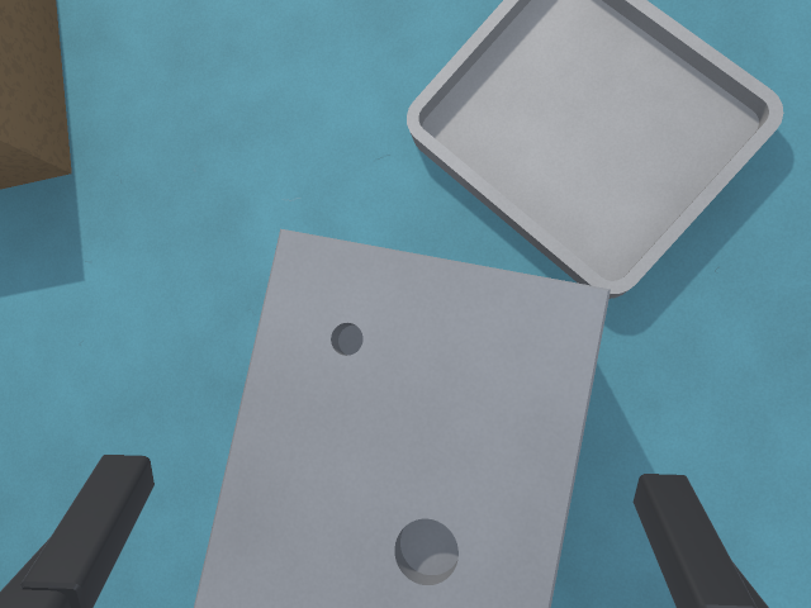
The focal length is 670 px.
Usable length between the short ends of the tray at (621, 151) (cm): 8 cm
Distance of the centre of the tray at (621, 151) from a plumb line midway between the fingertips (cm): 10 cm
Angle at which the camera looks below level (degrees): 79°
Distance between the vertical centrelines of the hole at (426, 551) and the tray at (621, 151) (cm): 12 cm
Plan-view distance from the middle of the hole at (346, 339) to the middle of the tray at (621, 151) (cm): 9 cm
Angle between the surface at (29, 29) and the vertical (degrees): 0°
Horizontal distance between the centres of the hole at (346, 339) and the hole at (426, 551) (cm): 4 cm
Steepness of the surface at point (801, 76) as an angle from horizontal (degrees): 0°
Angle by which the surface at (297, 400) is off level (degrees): 0°
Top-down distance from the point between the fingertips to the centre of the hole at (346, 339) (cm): 3 cm
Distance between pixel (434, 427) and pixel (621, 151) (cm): 12 cm
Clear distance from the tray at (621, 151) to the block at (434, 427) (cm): 1 cm
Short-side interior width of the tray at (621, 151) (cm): 7 cm
